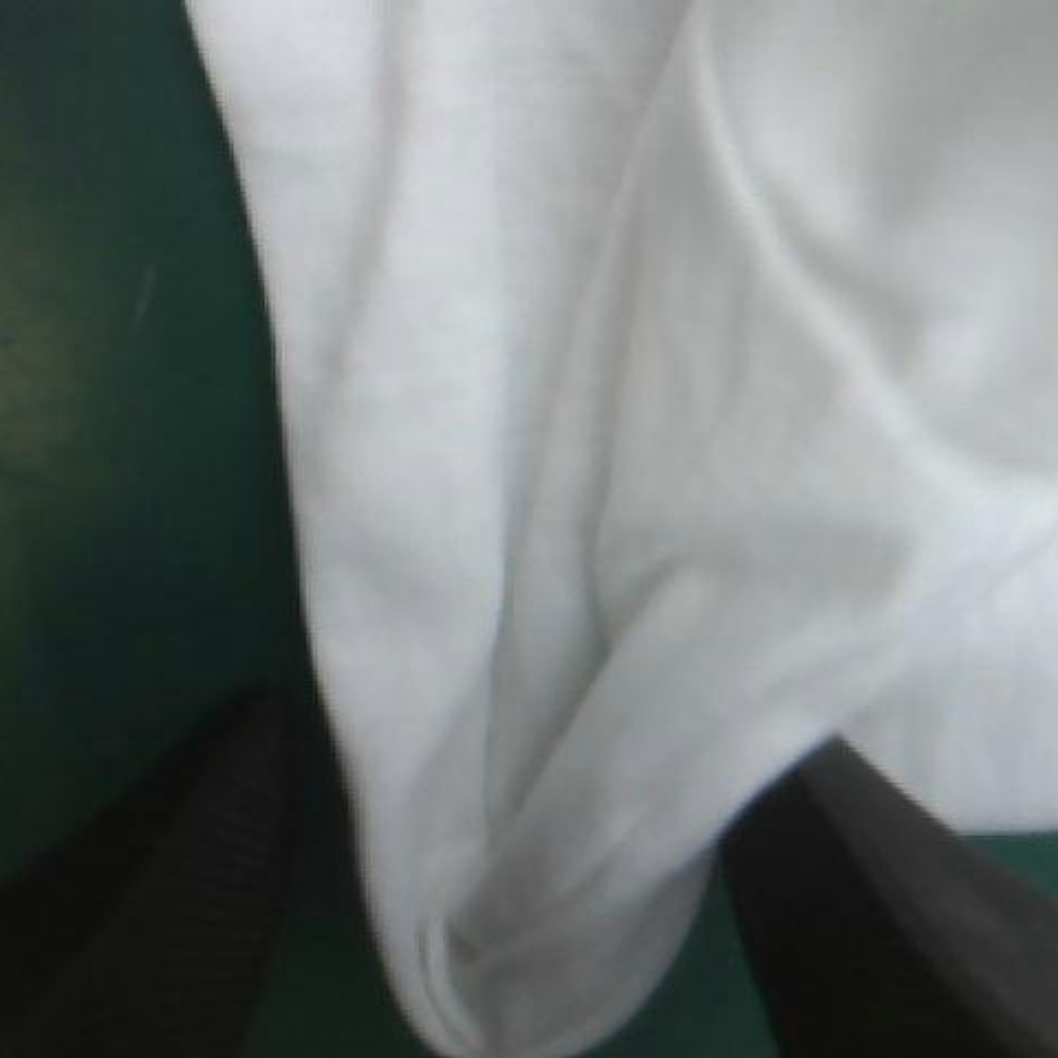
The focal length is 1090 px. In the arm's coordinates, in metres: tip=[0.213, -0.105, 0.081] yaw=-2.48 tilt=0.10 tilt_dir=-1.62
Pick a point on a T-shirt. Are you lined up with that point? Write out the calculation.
T-shirt: at (516, 662)
Spot straight below the gripper: (521, 760)
Gap right in the image ≈ 0.000 m
Gap up in the image ≈ 0.011 m
Image right, in the arm's axes = (cos(yaw), sin(yaw)) = (cos(-2.48), sin(-2.48)) = (-0.789, -0.614)
Image up, in the arm's axes = (-sin(yaw), cos(yaw)) = (0.614, -0.789)
Move = gap right · image right + gap up · image up = 0.000 · (-0.789, -0.614) + 0.011 · (0.614, -0.789) = (0.007, -0.009) m
Target = tip + move = (0.213, -0.105) + (0.007, -0.009) = (0.220, -0.114) m
Length of the move = √(0.007² + (-0.009)²) = 0.011 m
Lined up (within 0.02 m)? 0.011 < 0.02, so yes
